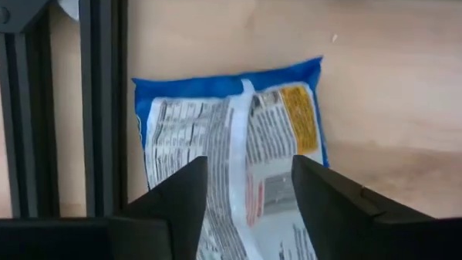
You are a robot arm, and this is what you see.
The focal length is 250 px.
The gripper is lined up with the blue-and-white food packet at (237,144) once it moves 0.7 cm left and 0.1 cm up.
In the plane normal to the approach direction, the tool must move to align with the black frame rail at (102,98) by 9.0 cm left and 1.7 cm up.
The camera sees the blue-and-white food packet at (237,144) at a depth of 12.8 cm.
